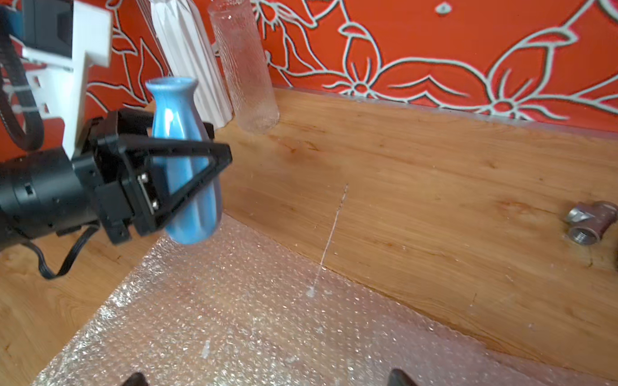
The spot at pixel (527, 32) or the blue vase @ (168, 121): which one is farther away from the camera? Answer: The spot at pixel (527, 32)
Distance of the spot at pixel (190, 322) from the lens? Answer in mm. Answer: 354 mm
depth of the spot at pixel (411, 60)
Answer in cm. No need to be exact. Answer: 58 cm
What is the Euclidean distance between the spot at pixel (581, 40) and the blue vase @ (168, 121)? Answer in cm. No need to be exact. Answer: 55 cm
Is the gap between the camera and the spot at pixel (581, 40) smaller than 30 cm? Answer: No
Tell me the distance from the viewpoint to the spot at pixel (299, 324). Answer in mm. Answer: 346 mm
